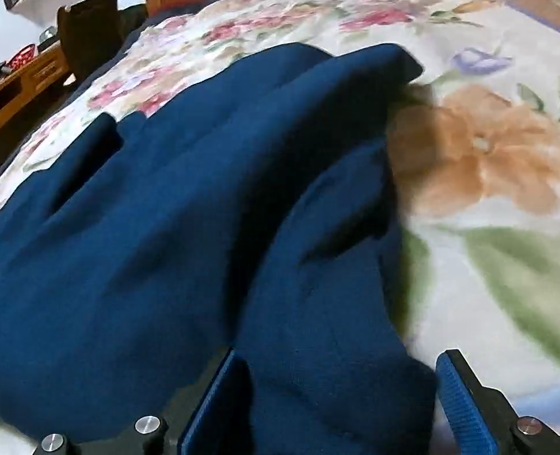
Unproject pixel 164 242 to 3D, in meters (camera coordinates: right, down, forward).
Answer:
(-0.049, 0.005, 0.146)

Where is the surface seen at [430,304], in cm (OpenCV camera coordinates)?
(5.6, 2.9, 12.4)

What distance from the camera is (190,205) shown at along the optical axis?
5.95 inches

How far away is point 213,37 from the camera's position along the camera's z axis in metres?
0.813

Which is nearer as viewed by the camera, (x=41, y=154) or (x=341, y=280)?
(x=341, y=280)

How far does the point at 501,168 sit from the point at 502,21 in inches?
14.50

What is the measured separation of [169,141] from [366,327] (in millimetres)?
206

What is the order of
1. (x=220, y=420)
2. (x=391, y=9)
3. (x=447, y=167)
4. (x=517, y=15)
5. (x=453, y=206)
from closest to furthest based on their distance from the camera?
(x=220, y=420)
(x=453, y=206)
(x=447, y=167)
(x=517, y=15)
(x=391, y=9)

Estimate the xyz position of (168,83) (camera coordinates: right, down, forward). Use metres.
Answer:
(-0.197, -0.246, 0.556)

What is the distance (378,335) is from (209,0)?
1679 millimetres

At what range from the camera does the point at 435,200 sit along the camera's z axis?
0.561 ft

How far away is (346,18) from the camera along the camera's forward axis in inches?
22.17

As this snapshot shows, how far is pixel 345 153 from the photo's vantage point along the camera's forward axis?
0.576ft

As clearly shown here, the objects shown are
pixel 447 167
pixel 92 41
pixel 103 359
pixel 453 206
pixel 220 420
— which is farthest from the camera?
pixel 92 41

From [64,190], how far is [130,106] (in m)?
0.316

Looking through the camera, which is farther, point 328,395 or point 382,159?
point 382,159

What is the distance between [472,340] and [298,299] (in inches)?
2.48

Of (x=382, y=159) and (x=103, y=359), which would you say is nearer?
(x=103, y=359)

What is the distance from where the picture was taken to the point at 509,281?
117 millimetres

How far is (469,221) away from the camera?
151 millimetres

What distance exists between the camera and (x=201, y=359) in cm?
11.8

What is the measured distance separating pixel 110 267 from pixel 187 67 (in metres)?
0.576

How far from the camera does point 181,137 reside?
0.248 m
